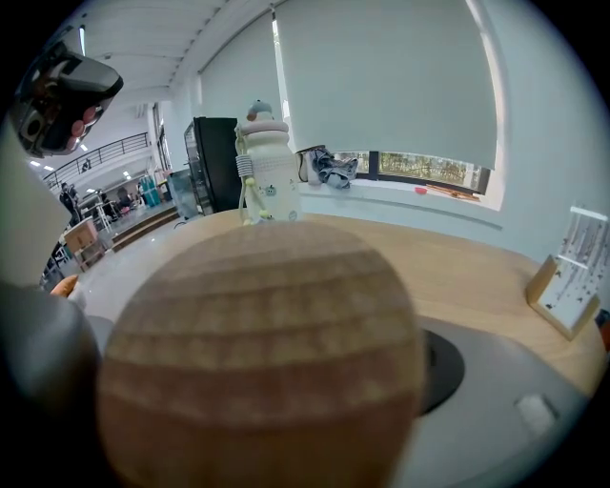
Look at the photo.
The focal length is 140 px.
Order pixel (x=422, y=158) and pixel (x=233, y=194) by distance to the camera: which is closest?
pixel (x=422, y=158)
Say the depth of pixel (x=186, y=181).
1820mm
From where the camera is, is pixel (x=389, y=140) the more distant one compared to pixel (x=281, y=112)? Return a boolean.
false
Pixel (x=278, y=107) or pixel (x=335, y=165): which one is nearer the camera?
pixel (x=335, y=165)
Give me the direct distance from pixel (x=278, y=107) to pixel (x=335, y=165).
950mm
